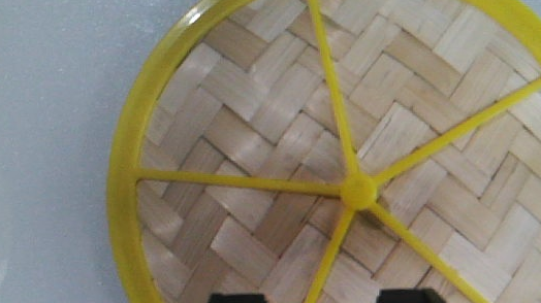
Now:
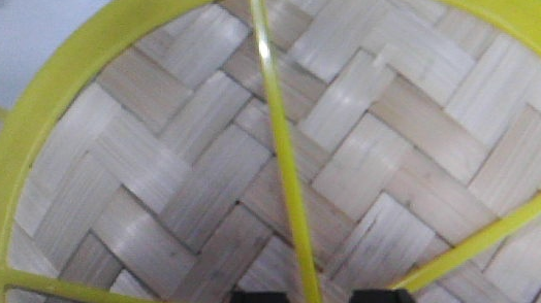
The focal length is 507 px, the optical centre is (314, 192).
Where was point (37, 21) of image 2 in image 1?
out of view
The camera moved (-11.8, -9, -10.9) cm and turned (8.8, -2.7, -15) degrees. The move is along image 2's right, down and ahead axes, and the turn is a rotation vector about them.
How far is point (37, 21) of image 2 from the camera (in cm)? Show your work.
In image 1: out of view, so can't triangulate
Depth ≈ 41.4 cm
